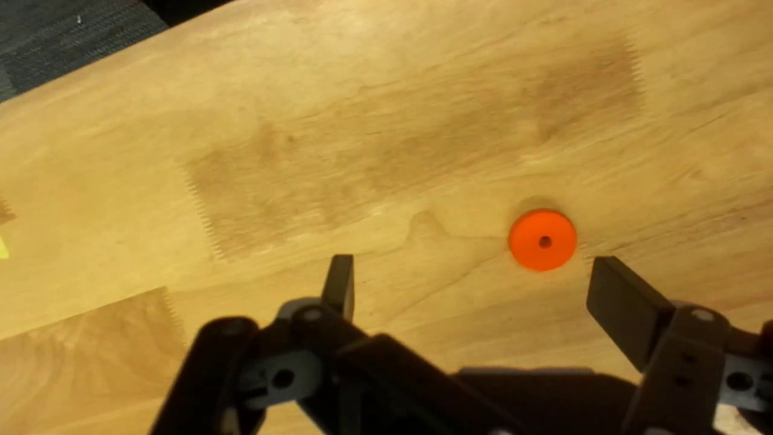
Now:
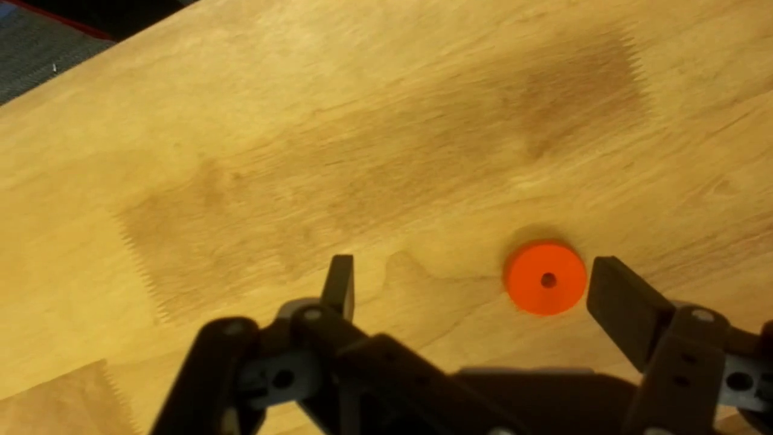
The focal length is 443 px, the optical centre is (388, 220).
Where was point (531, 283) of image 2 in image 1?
[531, 243]
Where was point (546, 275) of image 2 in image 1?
[543, 238]
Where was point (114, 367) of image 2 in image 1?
[173, 293]
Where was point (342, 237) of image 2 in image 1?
[375, 196]
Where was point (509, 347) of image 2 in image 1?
[508, 297]
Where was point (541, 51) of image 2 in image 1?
[557, 49]
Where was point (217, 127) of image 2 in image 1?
[276, 95]
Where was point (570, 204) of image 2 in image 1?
[570, 181]
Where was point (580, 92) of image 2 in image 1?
[586, 87]
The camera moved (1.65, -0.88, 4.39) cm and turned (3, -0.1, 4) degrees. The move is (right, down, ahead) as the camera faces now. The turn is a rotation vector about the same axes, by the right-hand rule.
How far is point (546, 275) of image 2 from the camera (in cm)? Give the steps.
Match in image 1: (543, 238)
Lens distortion: small
Corrected for the turn = (543, 238) rotated by (-3, 0.1, -4) degrees = (546, 250)
Shift in y = 250 - 275 = -25 px
Pixels from centre = 250 - 220 = 30 px
Depth = (focal length * move down - pixels from centre * move ahead) / shift = (443 * (-0.88) - 30 * 4.39) / (-25) = (-389.84 - 131.7) / (-25) = -521.54 / (-25) = 20.9 cm
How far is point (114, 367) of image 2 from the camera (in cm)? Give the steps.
Match in image 1: (173, 293)
Lens distortion: small
Corrected for the turn = (173, 293) rotated by (-3, 0.1, -4) degrees = (178, 332)
Shift in x = 178 - 114 = 64 px
Pixels from centre = 178 - 388 = -210 px
Depth = (focal length * move right - pixels from centre * move ahead) / shift = (443 * 1.65 - (-210) * 4.39) / 64 = (730.95 - (-921.9)) / 64 = 1652.85 / 64 = 25.8 cm
